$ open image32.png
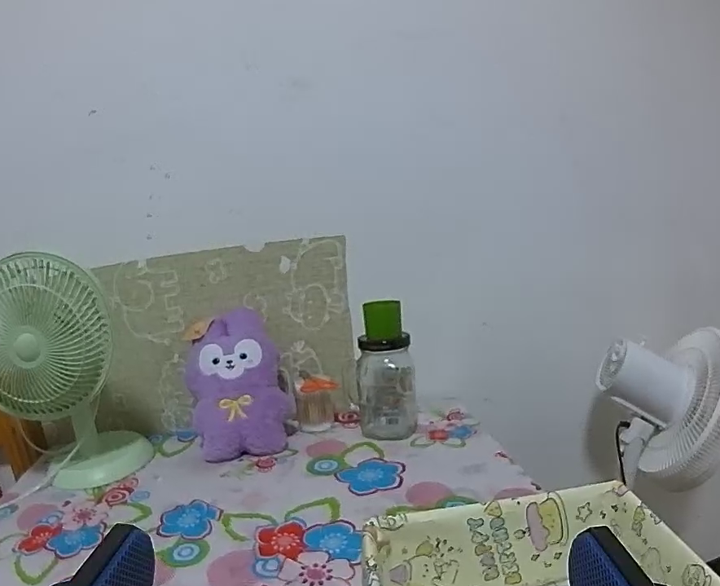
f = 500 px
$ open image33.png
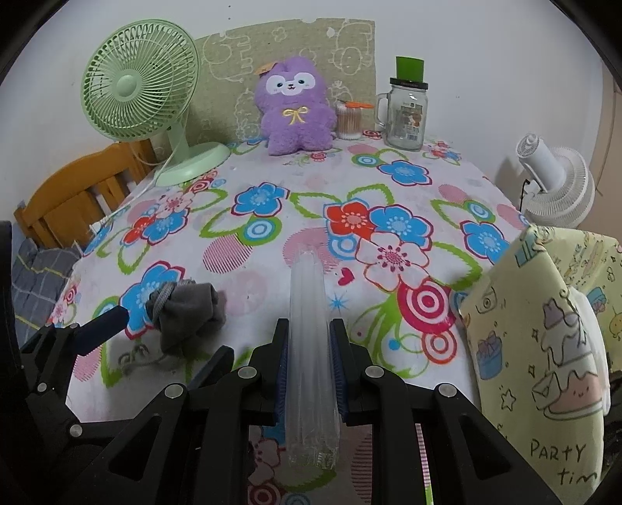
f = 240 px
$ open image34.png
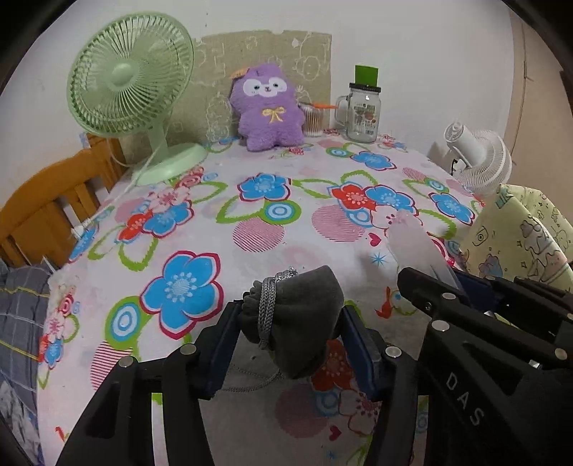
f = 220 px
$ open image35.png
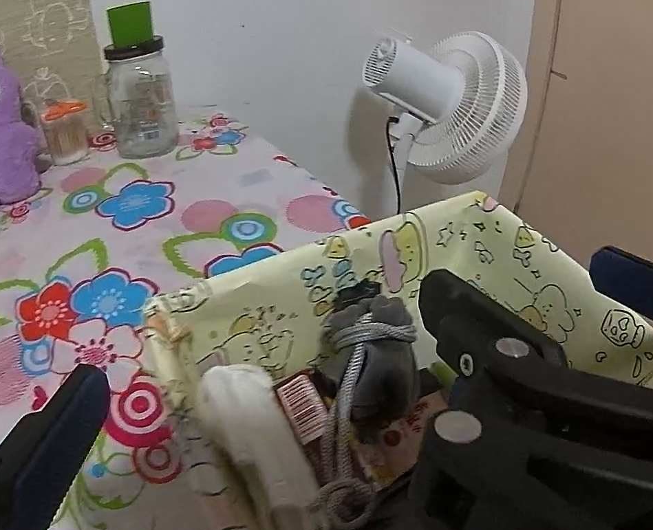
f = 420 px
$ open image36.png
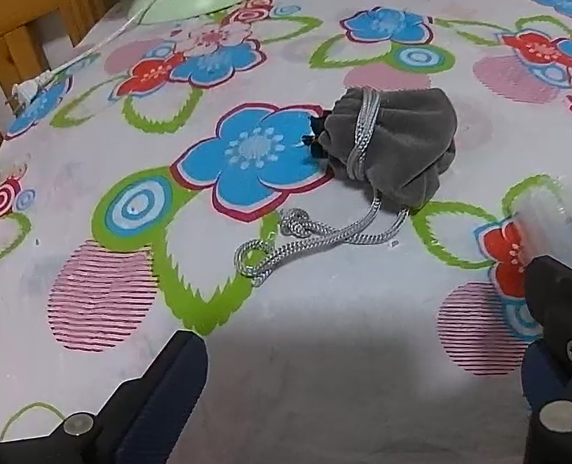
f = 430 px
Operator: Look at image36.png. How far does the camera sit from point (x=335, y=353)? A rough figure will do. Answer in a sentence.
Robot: Point (x=335, y=353) sits about 6 in away.
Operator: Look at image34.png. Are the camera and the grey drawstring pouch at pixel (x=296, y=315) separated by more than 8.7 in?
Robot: Nope.
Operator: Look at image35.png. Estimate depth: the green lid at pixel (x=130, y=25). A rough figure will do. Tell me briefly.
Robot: Somewhere near 15 in.
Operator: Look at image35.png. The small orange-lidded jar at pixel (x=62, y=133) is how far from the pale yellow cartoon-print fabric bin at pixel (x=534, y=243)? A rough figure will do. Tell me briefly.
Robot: Best guess: 20 in.
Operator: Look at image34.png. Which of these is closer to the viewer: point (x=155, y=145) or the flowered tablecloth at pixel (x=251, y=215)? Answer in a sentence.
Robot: I'd say the flowered tablecloth at pixel (x=251, y=215).
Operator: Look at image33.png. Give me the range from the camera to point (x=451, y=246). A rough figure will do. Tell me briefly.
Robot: About 8 in.
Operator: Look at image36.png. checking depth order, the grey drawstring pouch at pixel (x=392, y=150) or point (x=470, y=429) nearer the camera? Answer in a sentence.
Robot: Point (x=470, y=429) is closer.
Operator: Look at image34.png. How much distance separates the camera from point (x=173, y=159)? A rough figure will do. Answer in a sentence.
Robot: Point (x=173, y=159) sits about 14 in away.
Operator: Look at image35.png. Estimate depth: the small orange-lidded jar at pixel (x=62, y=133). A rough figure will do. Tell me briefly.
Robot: Roughly 17 in from the viewpoint.
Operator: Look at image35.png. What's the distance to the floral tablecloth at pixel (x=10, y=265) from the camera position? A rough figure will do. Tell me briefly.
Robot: Roughly 12 in.
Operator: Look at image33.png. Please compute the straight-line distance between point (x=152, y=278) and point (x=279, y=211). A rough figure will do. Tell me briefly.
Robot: Just about 6 in.
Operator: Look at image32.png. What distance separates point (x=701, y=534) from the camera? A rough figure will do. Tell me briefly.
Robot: Depth: 38 in.
